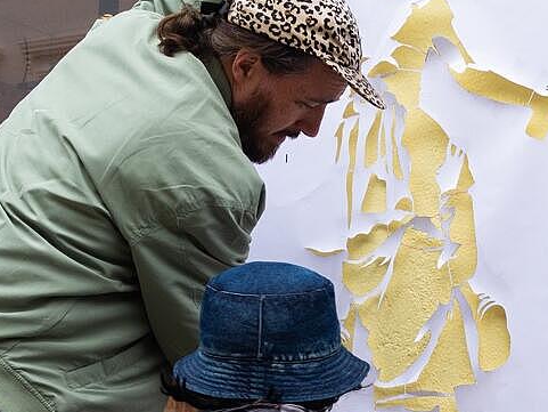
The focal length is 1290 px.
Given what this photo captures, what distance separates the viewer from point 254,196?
2179mm

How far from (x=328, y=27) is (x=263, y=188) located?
298 mm

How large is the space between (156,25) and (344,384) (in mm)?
897

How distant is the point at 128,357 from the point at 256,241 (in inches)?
24.8

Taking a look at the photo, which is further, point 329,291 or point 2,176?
point 2,176

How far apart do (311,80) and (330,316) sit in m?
0.61

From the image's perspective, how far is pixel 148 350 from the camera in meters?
2.32

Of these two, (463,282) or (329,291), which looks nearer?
(329,291)

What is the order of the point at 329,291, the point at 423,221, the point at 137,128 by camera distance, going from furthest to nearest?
1. the point at 423,221
2. the point at 137,128
3. the point at 329,291

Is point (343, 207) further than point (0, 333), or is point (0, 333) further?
point (343, 207)

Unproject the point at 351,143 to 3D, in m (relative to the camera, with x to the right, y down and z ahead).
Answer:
(0.16, -0.13, 2.73)

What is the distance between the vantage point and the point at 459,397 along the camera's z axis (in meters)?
2.47

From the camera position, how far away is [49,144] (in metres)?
2.24

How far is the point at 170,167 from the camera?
2124mm

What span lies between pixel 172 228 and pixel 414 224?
2.08ft

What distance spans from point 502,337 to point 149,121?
2.60 feet

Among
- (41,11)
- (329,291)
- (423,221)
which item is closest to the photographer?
(329,291)

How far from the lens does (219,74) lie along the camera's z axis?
7.60 feet

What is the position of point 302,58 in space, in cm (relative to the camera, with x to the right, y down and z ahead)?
(5, -26, 225)

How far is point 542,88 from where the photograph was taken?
242cm

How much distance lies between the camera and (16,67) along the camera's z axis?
11.9 ft

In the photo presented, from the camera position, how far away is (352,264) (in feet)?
8.78

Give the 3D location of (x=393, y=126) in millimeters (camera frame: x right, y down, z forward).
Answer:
(249, -166, 2667)
